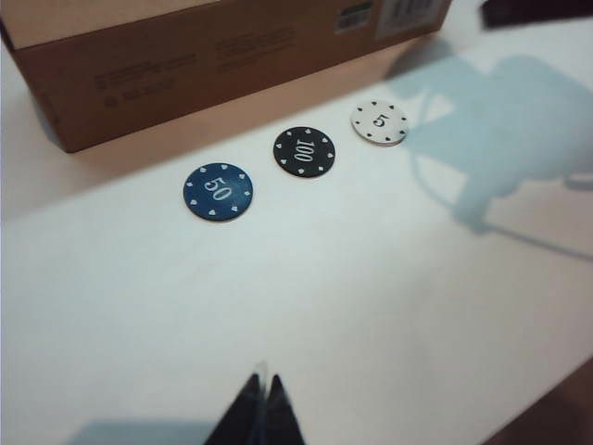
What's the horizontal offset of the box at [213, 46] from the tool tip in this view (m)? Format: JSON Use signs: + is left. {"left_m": 0.045}
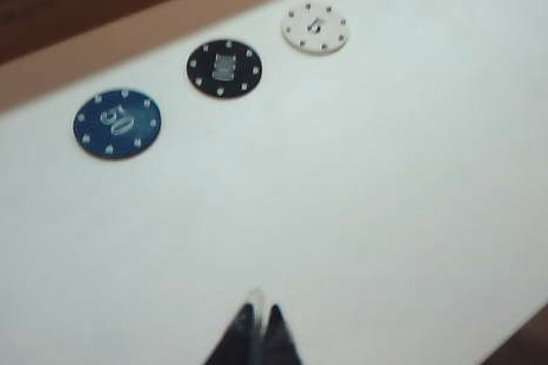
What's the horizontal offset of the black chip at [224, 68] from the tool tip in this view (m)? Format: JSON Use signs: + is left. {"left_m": 0.038}
